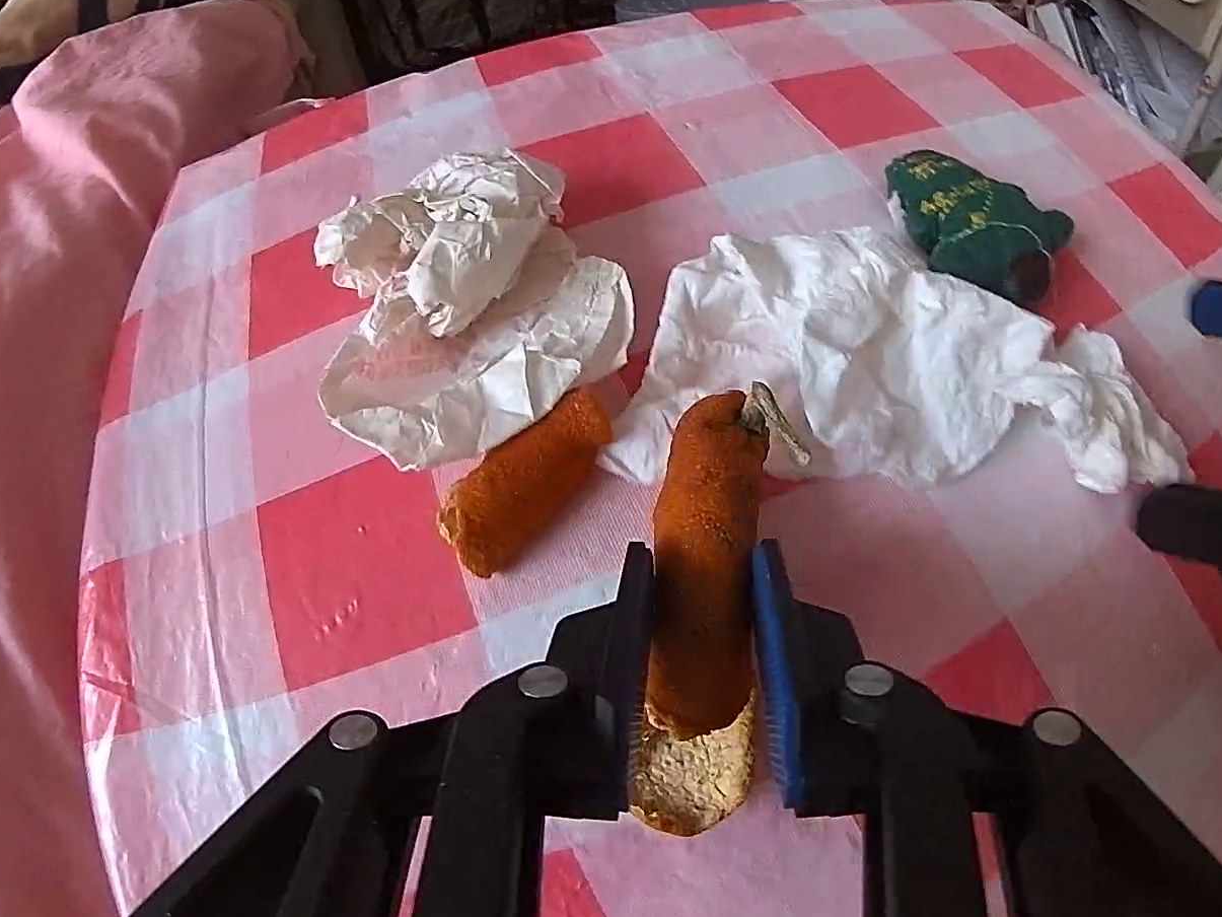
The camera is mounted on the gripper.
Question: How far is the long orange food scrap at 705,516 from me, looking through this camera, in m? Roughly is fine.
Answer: ~0.11 metres.

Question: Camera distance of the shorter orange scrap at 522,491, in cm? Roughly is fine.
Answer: ~13 centimetres.

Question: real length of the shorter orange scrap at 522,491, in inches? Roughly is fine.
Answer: ~2 inches.

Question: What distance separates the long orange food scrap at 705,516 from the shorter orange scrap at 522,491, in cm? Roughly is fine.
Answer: ~4 centimetres.

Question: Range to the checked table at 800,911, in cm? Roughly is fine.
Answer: ~10 centimetres.

